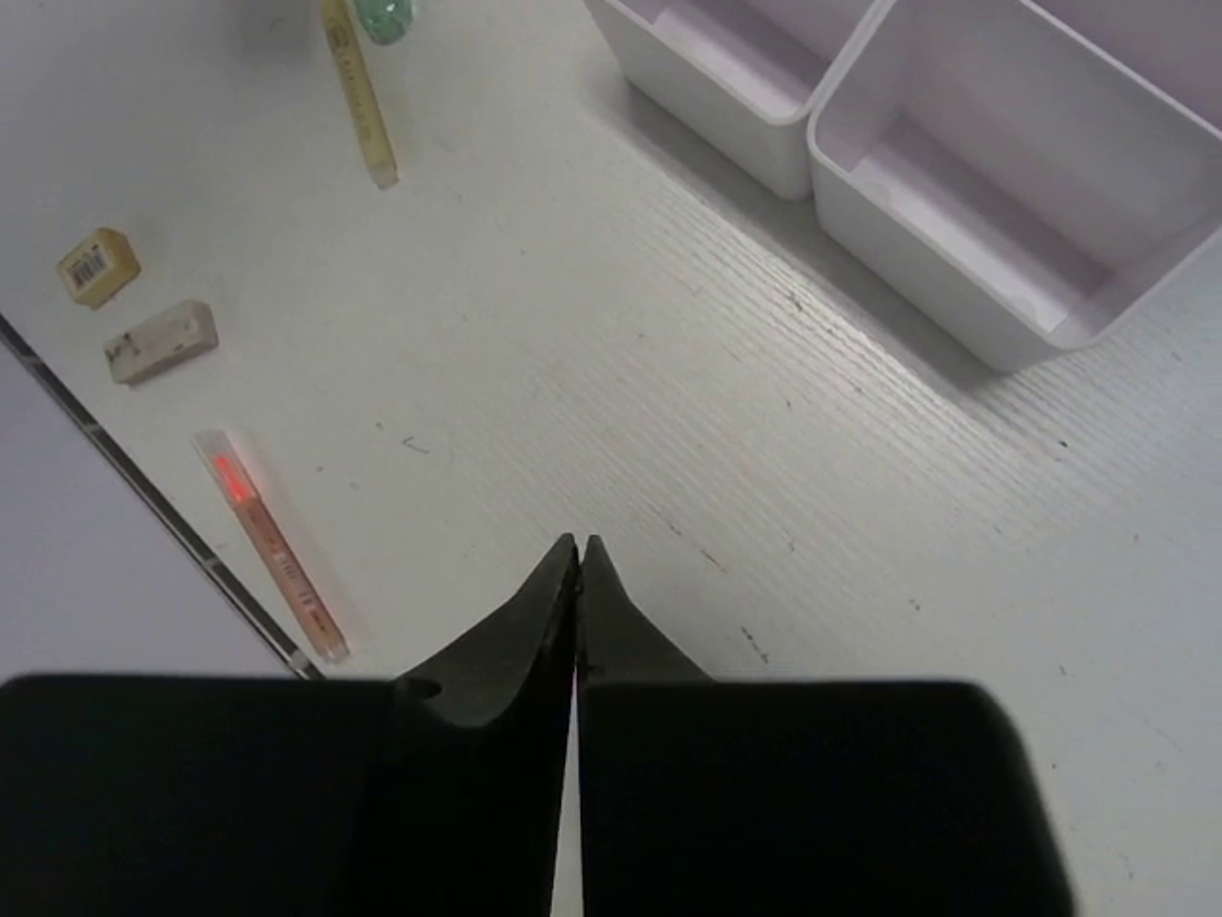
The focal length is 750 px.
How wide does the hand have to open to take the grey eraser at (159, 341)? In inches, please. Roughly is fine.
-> 1 in.
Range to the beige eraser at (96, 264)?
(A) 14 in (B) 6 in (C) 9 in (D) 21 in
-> A
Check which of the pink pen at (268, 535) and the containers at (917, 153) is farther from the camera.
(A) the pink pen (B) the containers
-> A
